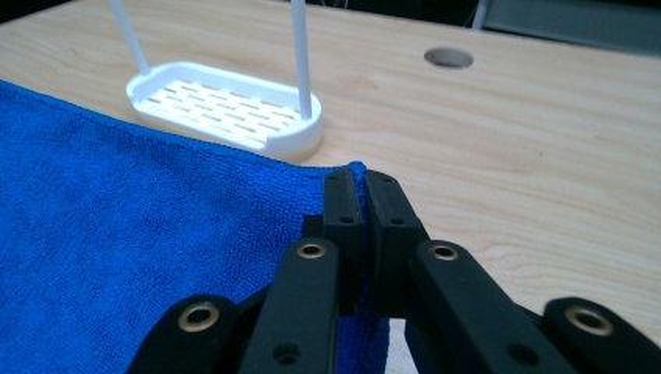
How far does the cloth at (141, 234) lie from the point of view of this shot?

Approximately 15.9 centimeters.

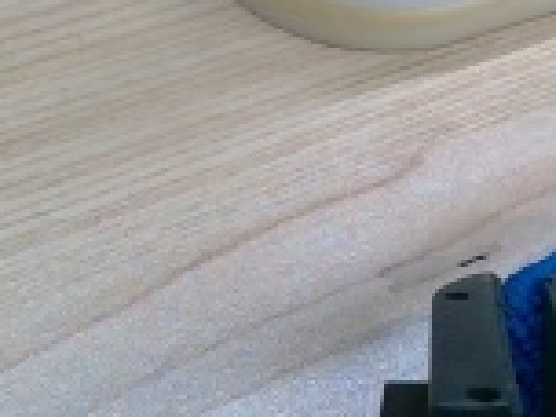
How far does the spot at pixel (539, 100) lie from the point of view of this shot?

Approximately 14.3 centimeters.

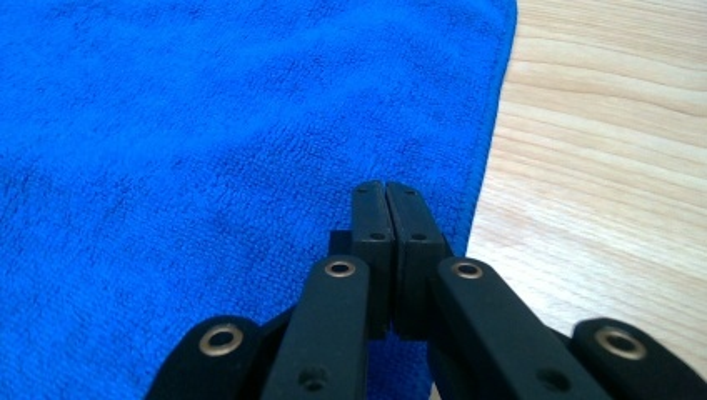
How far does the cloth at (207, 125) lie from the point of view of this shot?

Approximately 16.0 centimeters.

